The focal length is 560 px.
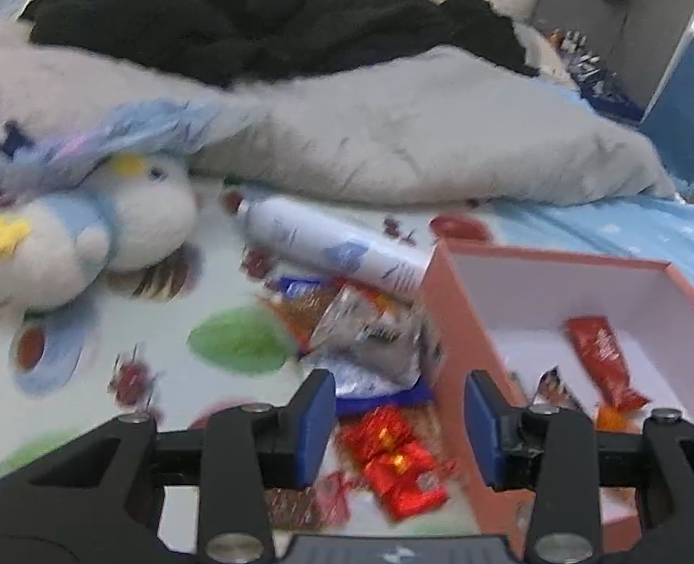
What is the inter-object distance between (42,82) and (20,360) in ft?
1.352

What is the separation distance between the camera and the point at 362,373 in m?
0.513

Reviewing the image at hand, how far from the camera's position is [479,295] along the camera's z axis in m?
0.589

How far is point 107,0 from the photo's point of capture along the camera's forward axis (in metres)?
0.731

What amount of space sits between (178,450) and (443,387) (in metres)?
0.430

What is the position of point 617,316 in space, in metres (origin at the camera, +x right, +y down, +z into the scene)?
(0.351, 0.048, 0.667)

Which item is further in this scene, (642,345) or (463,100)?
(463,100)

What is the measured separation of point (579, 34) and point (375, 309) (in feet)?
6.946

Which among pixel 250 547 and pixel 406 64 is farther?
pixel 406 64

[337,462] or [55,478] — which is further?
[337,462]

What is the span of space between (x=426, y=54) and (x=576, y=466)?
1.007 metres

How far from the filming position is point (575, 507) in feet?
0.223

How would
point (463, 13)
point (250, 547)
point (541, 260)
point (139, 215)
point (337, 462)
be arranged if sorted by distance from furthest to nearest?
point (463, 13) → point (541, 260) → point (139, 215) → point (337, 462) → point (250, 547)

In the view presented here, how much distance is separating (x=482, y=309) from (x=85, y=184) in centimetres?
43.8

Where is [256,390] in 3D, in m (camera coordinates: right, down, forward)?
(-0.082, 0.097, 0.491)

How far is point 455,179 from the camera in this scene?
765 mm

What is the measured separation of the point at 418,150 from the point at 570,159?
27.6cm

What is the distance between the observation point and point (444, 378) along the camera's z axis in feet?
1.646

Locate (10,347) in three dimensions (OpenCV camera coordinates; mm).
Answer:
(-311, 63, 444)

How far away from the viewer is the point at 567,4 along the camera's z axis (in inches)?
78.52

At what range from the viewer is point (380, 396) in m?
0.500

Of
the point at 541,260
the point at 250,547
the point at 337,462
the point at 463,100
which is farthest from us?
the point at 463,100

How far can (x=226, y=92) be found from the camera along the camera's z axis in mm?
745
